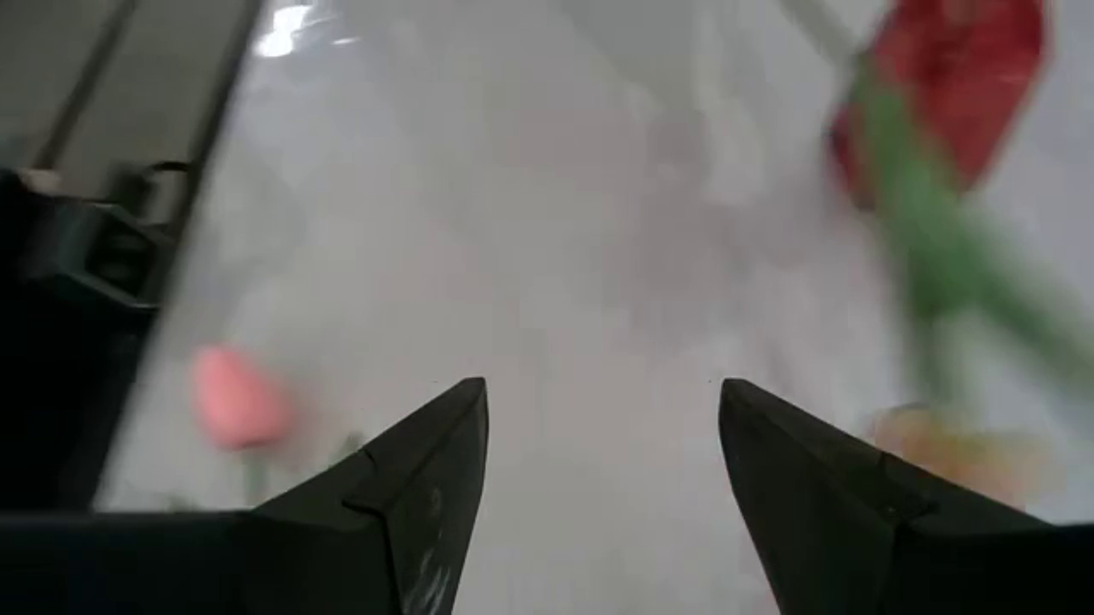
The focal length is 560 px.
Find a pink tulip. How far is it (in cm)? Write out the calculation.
Location: (245, 415)
Endpoints: (235, 350), (249, 447)
Apparent size = sqrt((249 - 235)**2 + (447 - 350)**2) = 98 px
Real size ~ 4.2 cm
Distance = focal length * real size / apparent size = 560 * 4.2 / 98 = 24.0 cm
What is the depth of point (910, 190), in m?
0.230
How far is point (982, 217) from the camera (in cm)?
23.7
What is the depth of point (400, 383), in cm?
25.0
